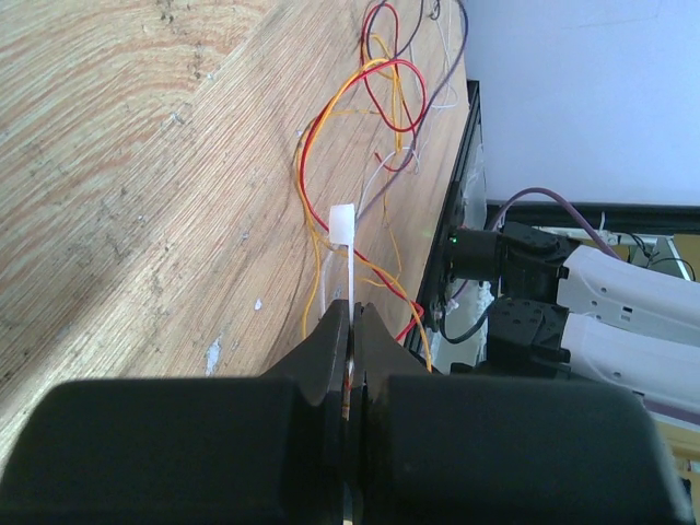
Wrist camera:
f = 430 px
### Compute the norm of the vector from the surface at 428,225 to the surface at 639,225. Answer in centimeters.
54.6

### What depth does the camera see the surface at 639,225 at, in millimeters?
790

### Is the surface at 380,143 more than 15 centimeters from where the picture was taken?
yes

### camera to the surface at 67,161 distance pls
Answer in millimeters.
119

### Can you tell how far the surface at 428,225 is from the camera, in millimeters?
483

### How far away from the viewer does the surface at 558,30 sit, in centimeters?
58.4

